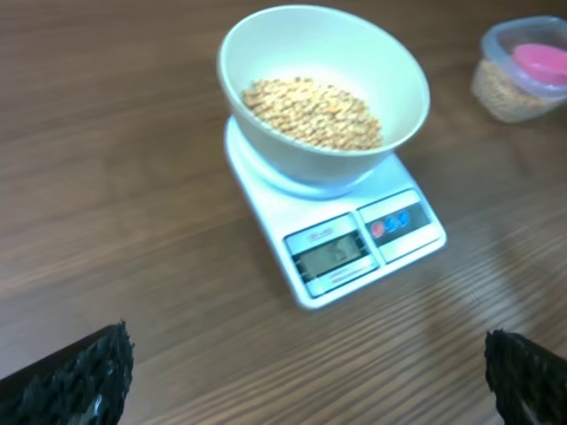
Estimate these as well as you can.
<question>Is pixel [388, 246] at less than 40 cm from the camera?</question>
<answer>yes</answer>
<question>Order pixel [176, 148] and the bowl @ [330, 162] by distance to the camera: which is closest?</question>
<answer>the bowl @ [330, 162]</answer>
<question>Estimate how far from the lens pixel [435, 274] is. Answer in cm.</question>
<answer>about 33.6 cm</answer>
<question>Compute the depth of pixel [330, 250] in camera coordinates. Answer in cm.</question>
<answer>about 31.2 cm</answer>
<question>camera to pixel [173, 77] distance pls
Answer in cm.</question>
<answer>about 41.4 cm</answer>
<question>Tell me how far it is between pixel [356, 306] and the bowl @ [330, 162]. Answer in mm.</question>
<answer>about 124 mm</answer>
